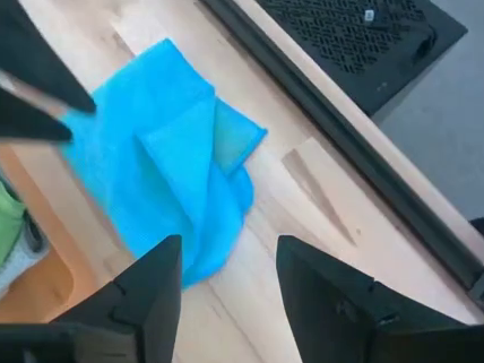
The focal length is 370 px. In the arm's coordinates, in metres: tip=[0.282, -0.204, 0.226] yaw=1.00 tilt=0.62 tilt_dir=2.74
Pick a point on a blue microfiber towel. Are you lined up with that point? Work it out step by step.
Blue microfiber towel: pixel (164, 145)
Going straight down, the gripper lands at: (237, 269)
Offset right in the image ≈ -0.068 m
Offset up in the image ≈ 0.118 m
Image right, in the arm's axes = (cos(yaw), sin(yaw)) = (cos(1.00), sin(1.00)) = (0.540, 0.841)
Image up, in the arm's axes = (-sin(yaw), cos(yaw)) = (-0.841, 0.540)
Move = offset right × image right + offset up × image up = -0.068 × (0.540, 0.841) + 0.118 × (-0.841, 0.540) = (-0.136, 0.007) m
Target = tip + move = (0.282, -0.204) + (-0.136, 0.007) = (0.146, -0.197) m
Length of the move = √((-0.136)² + 0.007²) = 0.136 m
Lined up (within 0.02 m)? 0.136 ≥ 0.02, so no
